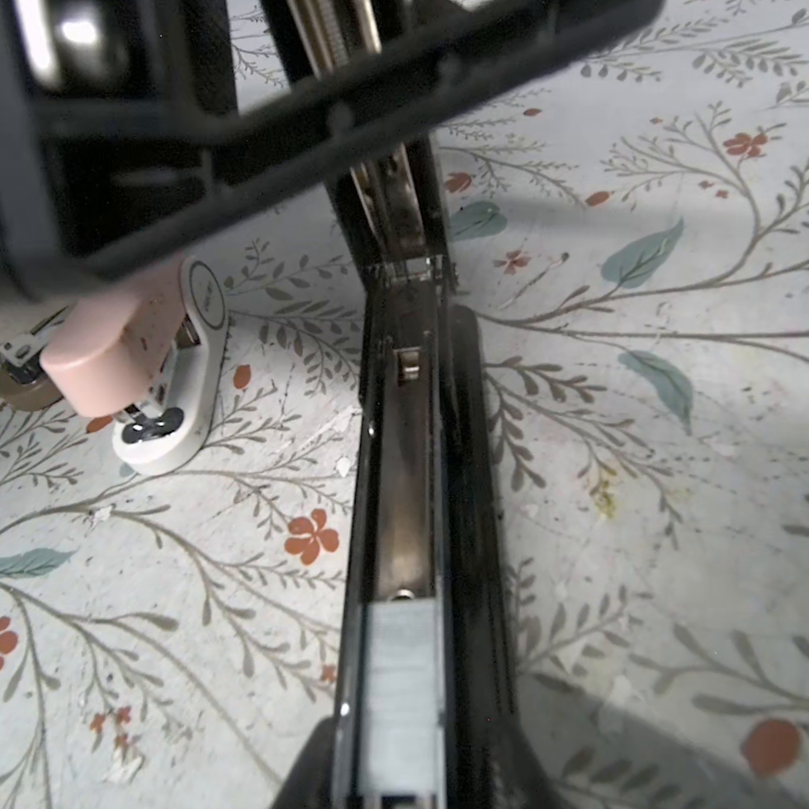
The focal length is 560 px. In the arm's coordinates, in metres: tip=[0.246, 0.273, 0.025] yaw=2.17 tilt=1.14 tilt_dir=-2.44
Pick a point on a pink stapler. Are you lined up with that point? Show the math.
Pink stapler: pixel (131, 358)
Spot straight below the gripper: (412, 747)
Error right in the image ≈ -0.068 m
Error up in the image ≈ 0.083 m
Image right, in the arm's axes = (cos(yaw), sin(yaw)) = (cos(2.17), sin(2.17)) = (-0.564, 0.826)
Image up, in the arm's axes = (-sin(yaw), cos(yaw)) = (-0.826, -0.564)
Move = error right × image right + error up × image up = -0.068 × (-0.564, 0.826) + 0.083 × (-0.826, -0.564) = (-0.030, -0.103) m
Target = tip + move = (0.246, 0.273) + (-0.030, -0.103) = (0.216, 0.170) m
Distance to move = √((-0.030)² + (-0.103)²) = 0.107 m
Lined up (within 0.02 m)? 0.107 ≥ 0.02, so no
